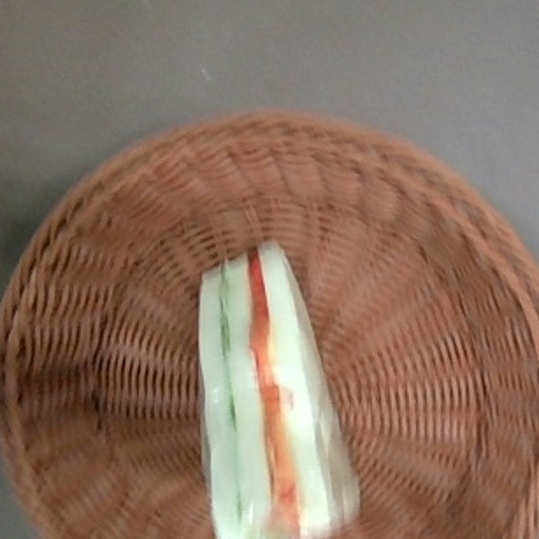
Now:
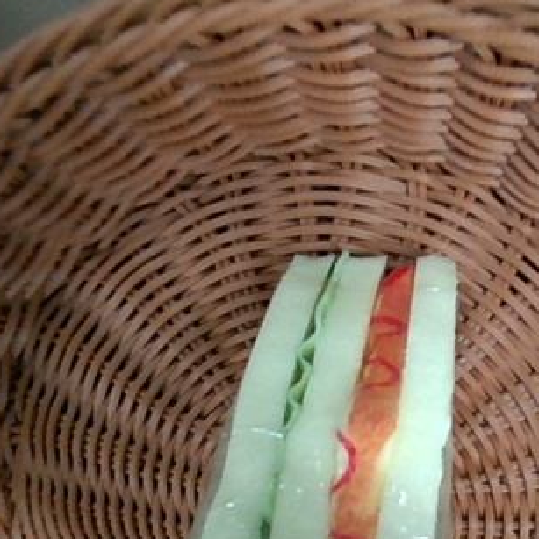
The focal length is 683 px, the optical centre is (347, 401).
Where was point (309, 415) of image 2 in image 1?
[232, 350]
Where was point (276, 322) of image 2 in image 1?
[205, 315]
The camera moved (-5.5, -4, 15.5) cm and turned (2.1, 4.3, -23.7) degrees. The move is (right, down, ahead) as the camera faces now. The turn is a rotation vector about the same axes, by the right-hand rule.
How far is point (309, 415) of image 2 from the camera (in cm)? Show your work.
In image 1: (232, 350)
Lens distortion: small
Without the rotation = (232, 350) rotated by (-2.1, -4.3, 23.7) degrees = (206, 321)
Parallax in x = 206 - 309 = -103 px
Pixels from centre = 206 - 347 = -141 px
Depth = (focal length * move right - pixels from centre * move ahead) / parallax = (683 * (-5.5) - (-141) * 15.5) / (-103) = (-3756.5 - (-2185.5)) / (-103) = -1571 / (-103) = 15.3 cm
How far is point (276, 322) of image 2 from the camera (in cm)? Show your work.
In image 1: (205, 315)
Lens distortion: small
Without the rotation = (205, 315) rotated by (-2.1, -4.3, 23.7) degrees = (195, 278)
Parallax in x = 195 - 276 = -81 px
Pixels from centre = 195 - 347 = -152 px
Depth = (focal length * move right - pixels from centre * move ahead) / parallax = (683 * (-5.5) - (-152) * 15.5) / (-81) = (-3756.5 - (-2356)) / (-81) = -1400.5 / (-81) = 17.3 cm
